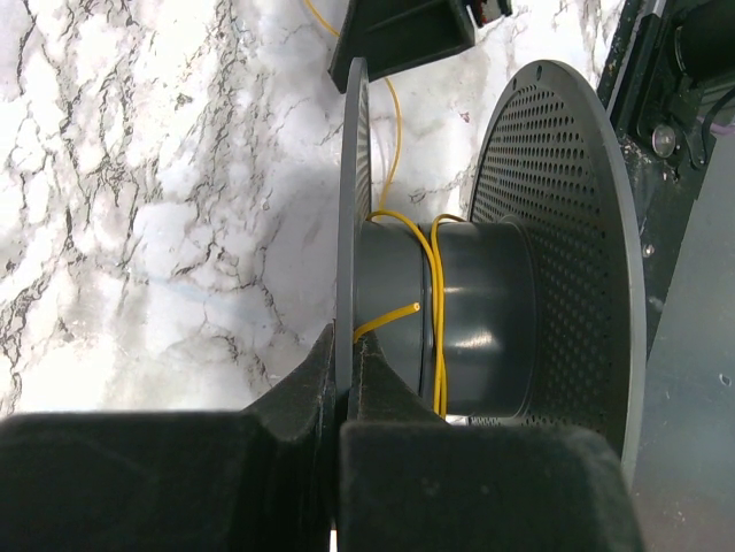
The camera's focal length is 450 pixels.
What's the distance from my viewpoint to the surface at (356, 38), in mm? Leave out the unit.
223
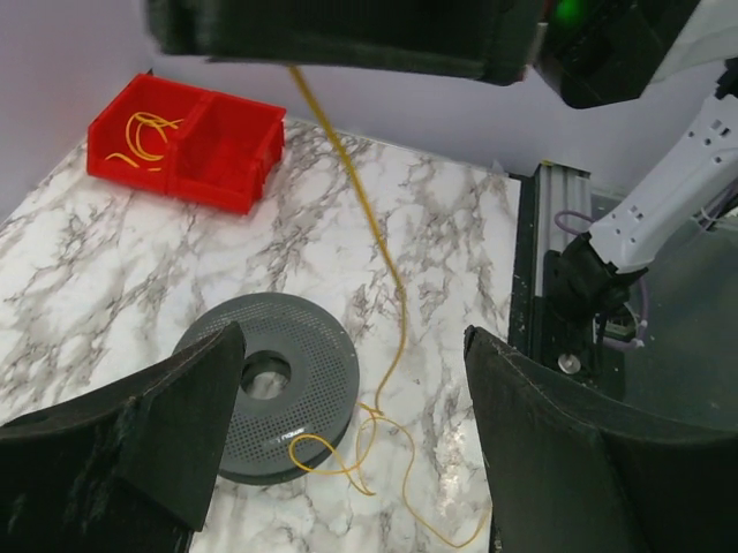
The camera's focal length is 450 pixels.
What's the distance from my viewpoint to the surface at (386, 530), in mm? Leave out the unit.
466
